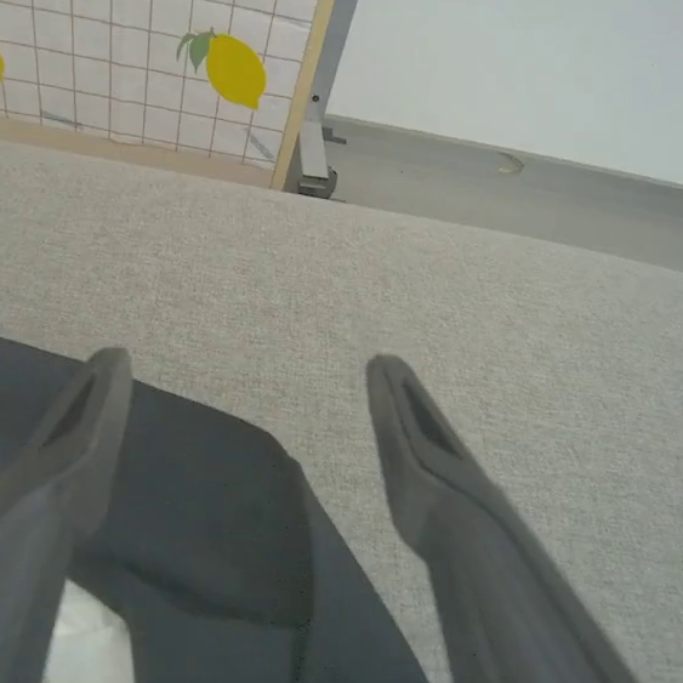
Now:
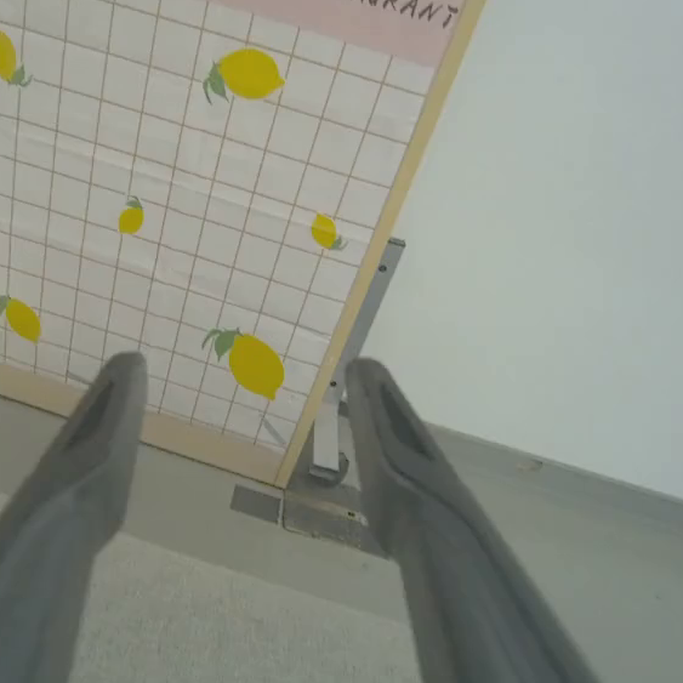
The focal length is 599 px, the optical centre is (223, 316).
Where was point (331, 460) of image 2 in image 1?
[320, 171]
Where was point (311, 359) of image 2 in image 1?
[291, 55]
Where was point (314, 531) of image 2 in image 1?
hidden
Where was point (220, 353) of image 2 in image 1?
[196, 62]
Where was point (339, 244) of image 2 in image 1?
out of view
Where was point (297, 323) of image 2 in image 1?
[274, 12]
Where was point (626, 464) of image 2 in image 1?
[604, 147]
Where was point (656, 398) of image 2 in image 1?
[638, 71]
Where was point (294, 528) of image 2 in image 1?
hidden
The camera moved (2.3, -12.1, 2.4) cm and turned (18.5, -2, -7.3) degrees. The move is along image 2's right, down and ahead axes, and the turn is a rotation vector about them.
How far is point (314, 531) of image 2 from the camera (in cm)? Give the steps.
Same point in image 1: hidden, so can't triangulate
Depth by eye: about 85.6 cm
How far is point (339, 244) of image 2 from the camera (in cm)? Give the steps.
Same point in image 1: out of view, so can't triangulate
Depth by eye: about 71.6 cm
